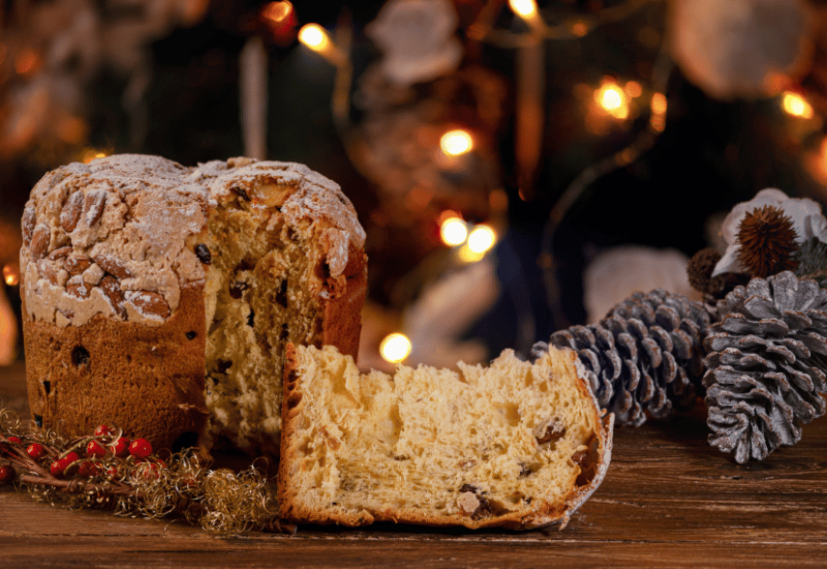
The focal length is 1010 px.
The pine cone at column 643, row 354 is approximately 0.064m in width.
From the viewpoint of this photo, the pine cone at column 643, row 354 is 0.536m away.
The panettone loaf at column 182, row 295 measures 0.166m across.
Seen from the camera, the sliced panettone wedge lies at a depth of 0.446m.
